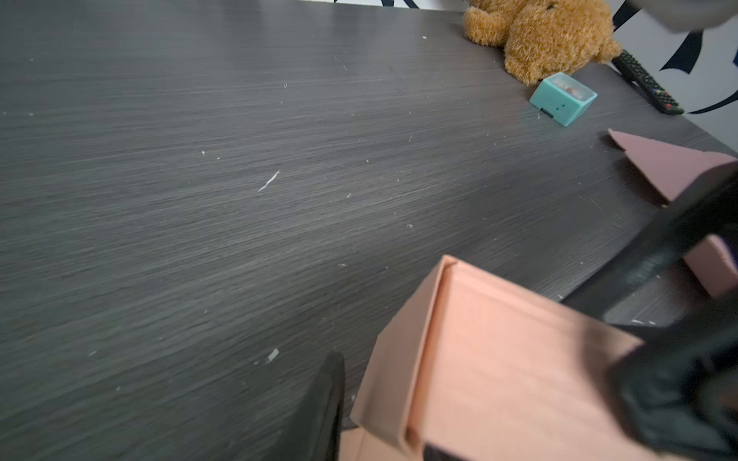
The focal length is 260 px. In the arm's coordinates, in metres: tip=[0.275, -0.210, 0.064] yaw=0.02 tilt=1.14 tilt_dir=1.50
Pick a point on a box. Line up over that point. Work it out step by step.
Box: pixel (485, 381)
Spot straight below the gripper: (356, 390)
Error right in the picture ≈ 0.019 m
Error up in the picture ≈ -0.008 m (measured in the arm's xy plane; from this camera angle, the point appears above the landing spot)
Picture right, in the arm's axes = (cos(yaw), sin(yaw)) = (cos(0.02), sin(0.02)) = (1.000, 0.020)
Picture up, in the arm's axes = (-sin(yaw), cos(yaw)) = (-0.020, 1.000)
Move = error right × picture right + error up × picture up = 0.019 × (1.000, 0.020) + (-0.008) × (-0.020, 1.000) = (0.019, -0.008) m
New position = tip + move = (0.275, -0.210) + (0.019, -0.008) = (0.294, -0.218) m
Distance to move = √(0.019² + (-0.008)²) = 0.021 m
Lined up before moving (within 0.02 m)? 0.021 ≥ 0.02, so no
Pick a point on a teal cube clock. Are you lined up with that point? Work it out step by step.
Teal cube clock: pixel (562, 97)
Spot straight below the gripper: (356, 390)
Error right in the picture ≈ 0.245 m
Error up in the picture ≈ 0.297 m
Picture right, in the arm's axes = (cos(yaw), sin(yaw)) = (cos(0.02), sin(0.02)) = (1.000, 0.020)
Picture up, in the arm's axes = (-sin(yaw), cos(yaw)) = (-0.020, 1.000)
Move = error right × picture right + error up × picture up = 0.245 × (1.000, 0.020) + 0.297 × (-0.020, 1.000) = (0.239, 0.302) m
New position = tip + move = (0.275, -0.210) + (0.239, 0.302) = (0.514, 0.092) m
Distance to move = √(0.239² + 0.302²) = 0.385 m
Lined up (within 0.02 m)? 0.385 ≥ 0.02, so no
